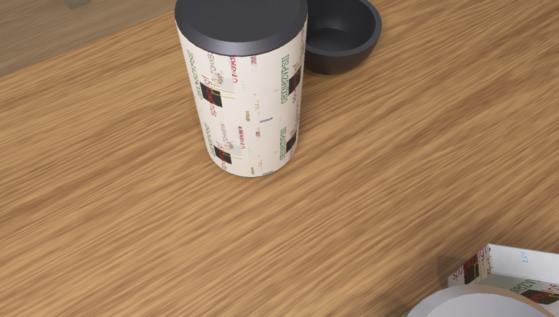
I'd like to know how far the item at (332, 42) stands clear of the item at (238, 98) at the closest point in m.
0.039 m.
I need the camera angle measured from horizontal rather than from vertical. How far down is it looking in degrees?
58 degrees.
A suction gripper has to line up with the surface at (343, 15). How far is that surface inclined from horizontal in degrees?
70 degrees.
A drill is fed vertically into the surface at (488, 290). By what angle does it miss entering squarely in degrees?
44 degrees.
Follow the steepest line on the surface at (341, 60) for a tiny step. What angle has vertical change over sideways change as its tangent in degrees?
86 degrees.
